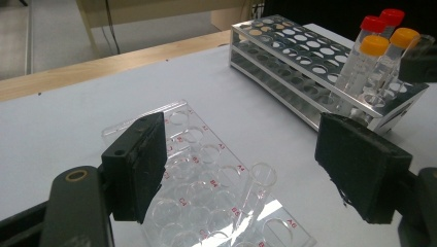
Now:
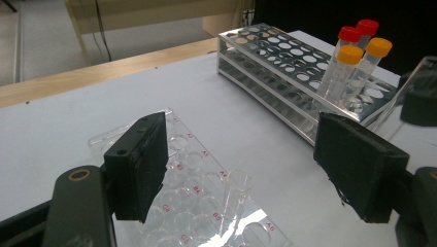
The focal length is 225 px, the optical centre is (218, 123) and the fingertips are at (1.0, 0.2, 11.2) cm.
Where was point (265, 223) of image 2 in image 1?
[286, 220]
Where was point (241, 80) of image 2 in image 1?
[254, 73]
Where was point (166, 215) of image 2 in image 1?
[182, 209]
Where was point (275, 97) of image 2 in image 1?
[290, 90]
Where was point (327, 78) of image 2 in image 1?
[347, 71]
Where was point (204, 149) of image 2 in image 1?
[220, 142]
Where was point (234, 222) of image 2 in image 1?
[253, 218]
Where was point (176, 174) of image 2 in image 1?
[192, 167]
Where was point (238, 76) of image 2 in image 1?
[251, 69]
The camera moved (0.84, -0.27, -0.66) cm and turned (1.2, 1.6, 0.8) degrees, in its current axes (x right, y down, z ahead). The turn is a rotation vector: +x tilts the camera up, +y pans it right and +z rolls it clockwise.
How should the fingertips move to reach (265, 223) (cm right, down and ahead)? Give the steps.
Same point in image 1: (286, 220)
Lens distortion: small
With the camera's turn undone = (286, 220) rotated by (-1.2, -1.6, -0.8) degrees = (281, 224)
Disparity in x = 281 - 265 = 16 px
Pixels from centre = 281 - 218 = 63 px
Depth = (focal length * move right - pixels from centre * move ahead) / disparity = (225 * 0.84 - 63 * (-0.66)) / 16 = (189 - (-41.58)) / 16 = 230.58 / 16 = 14.4 cm
Right of the camera = (x - centre x) * depth / focal length = (265 - 218) * 14.4 / 225 = 3.0 cm
Down from the camera = (y - centre y) * depth / focal length = (223 - 123) * 14.4 / 225 = 6.4 cm
From the fingertips = (right, down, depth) - fingertips = (3.0, 6.4, 14.4) - (1.0, 0.2, 11.2) = (2.0, 6.2, 3.2) cm
Between the fingers? no
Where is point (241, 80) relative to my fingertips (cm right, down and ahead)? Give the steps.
Same point in image 1: (254, 73)
Lens distortion: small
With the camera's turn undone = (254, 73) rotated by (-1.2, -1.6, -0.8) degrees = (247, 78)
Disparity in x = 247 - 241 = 6 px, too small to triangulate
Depth ~ 35.9 cm
Right of the camera = (x - centre x) * depth / focal length = (241 - 218) * 35.9 / 225 = 3.7 cm
Down from the camera = (y - centre y) * depth / focal length = (80 - 123) * 35.9 / 225 = -6.9 cm
From the fingertips = (right, down, depth) - fingertips = (3.7, -6.9, 35.9) - (1.0, 0.2, 11.2) = (2.7, -7.1, 24.7) cm
Between the fingers? no
